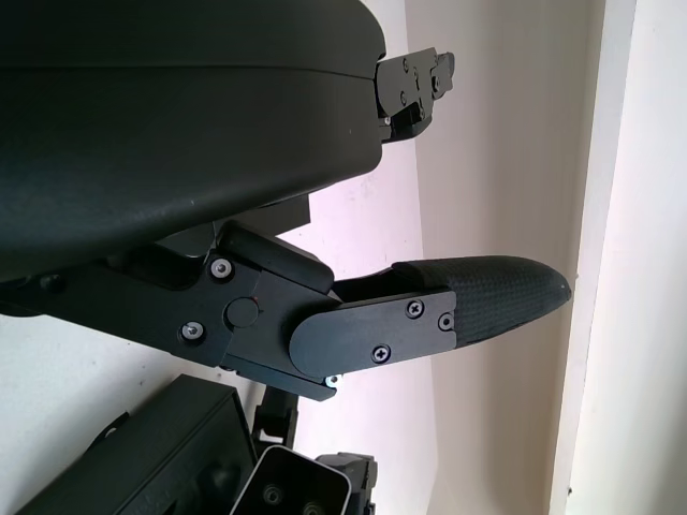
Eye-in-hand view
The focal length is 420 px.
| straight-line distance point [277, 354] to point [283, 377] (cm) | 0.5 |
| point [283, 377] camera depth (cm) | 8.1 |
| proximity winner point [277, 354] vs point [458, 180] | point [277, 354] |
